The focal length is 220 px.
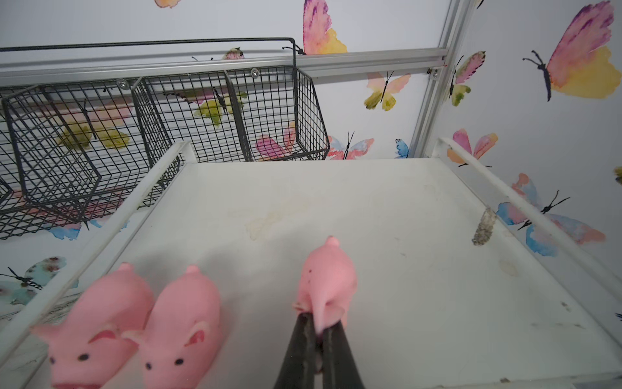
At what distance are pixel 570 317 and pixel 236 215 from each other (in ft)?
0.730

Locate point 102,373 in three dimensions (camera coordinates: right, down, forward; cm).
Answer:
(-8.9, 6.9, 9.1)

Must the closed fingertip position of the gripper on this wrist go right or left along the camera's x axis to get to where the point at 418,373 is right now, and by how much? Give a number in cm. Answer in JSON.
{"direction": "right", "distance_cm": 4.9}

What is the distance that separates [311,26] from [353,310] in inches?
16.23

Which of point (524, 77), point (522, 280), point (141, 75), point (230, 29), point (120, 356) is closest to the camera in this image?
point (120, 356)

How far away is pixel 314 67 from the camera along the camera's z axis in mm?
388

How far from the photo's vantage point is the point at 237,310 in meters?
0.122

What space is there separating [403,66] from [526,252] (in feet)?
1.355

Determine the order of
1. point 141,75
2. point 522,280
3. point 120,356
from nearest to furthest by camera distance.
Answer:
point 120,356 → point 522,280 → point 141,75

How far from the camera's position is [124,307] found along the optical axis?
0.099m

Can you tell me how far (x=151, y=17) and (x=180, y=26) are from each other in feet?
0.113

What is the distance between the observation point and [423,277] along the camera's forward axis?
141 millimetres

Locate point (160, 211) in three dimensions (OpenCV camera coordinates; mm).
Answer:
(-125, 10, 176)

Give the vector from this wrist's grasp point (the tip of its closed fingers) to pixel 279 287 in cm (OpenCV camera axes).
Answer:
(-2.1, 0.0, 3.8)

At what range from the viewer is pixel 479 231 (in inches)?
6.72

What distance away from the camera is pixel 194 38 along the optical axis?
12.79 inches

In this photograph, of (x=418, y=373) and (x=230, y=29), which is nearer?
(x=418, y=373)

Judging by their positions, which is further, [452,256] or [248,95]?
[248,95]

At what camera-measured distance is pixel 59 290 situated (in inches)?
4.08

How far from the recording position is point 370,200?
19.4 centimetres

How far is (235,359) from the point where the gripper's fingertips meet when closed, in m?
0.045

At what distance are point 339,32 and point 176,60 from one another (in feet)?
0.886

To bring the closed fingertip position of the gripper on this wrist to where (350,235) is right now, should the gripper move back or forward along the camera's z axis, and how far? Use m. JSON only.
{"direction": "forward", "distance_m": 0.069}

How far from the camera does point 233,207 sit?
183 mm

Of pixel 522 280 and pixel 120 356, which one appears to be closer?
pixel 120 356

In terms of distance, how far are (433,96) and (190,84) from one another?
511 mm

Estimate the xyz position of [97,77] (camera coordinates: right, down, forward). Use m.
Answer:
(-0.287, -0.150, 0.288)
